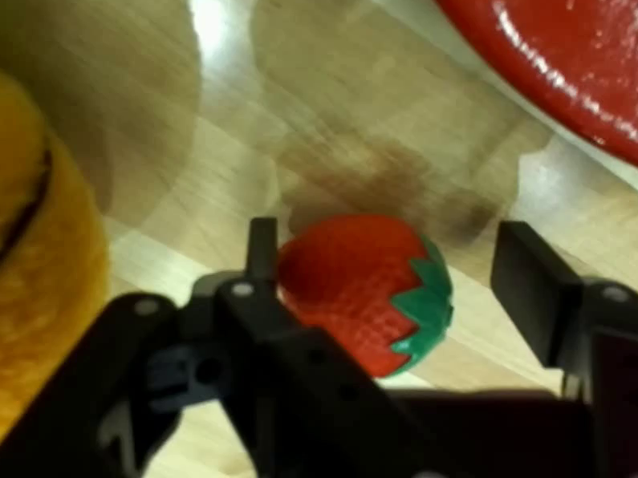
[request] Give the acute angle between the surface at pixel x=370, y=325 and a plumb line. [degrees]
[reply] Approx. 57 degrees.
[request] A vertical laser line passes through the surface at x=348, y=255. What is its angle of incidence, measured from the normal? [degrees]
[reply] Approx. 74 degrees.
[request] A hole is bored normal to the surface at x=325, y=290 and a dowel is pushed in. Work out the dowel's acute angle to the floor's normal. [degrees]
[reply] Approx. 52 degrees.
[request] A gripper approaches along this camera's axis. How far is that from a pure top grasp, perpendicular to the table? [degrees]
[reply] Approx. 44 degrees.
